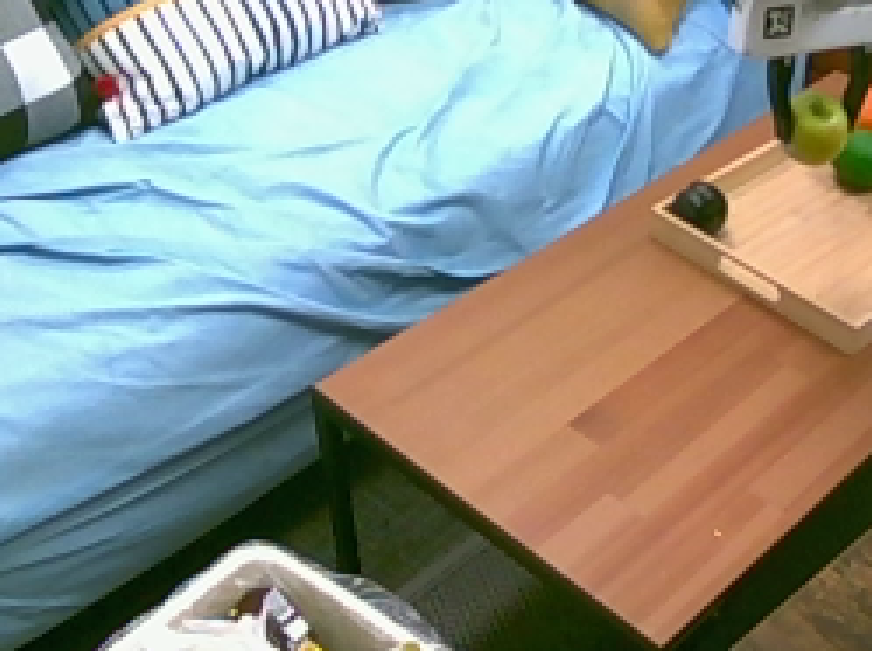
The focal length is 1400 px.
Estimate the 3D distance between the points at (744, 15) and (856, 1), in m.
0.118
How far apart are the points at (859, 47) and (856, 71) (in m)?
0.027
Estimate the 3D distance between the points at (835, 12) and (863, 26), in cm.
3.7
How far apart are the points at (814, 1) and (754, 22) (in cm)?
6.5
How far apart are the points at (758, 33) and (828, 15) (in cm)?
7.5
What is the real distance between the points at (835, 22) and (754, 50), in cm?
8.7
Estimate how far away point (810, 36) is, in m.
1.336
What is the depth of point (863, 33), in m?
1.357
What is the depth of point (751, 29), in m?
1.308
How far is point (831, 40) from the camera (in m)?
1.346
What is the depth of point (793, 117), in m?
1.378
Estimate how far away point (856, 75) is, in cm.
139.0
